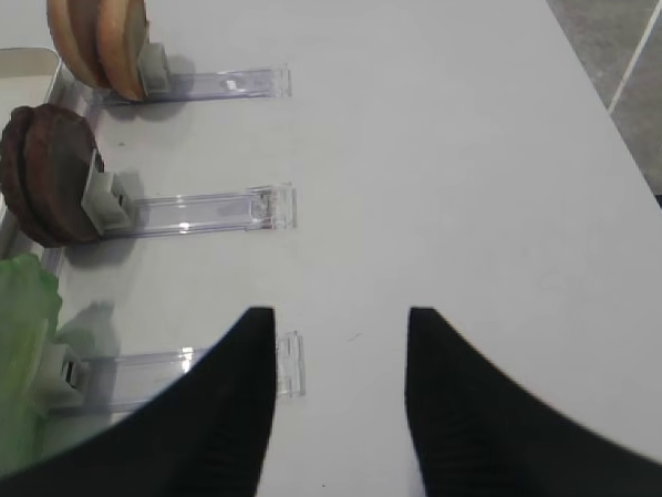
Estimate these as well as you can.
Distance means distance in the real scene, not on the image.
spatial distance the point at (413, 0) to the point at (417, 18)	30 millimeters
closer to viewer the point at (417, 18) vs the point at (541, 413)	the point at (541, 413)
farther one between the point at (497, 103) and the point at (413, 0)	the point at (413, 0)
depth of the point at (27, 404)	262 millimeters
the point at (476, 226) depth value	377 millimeters
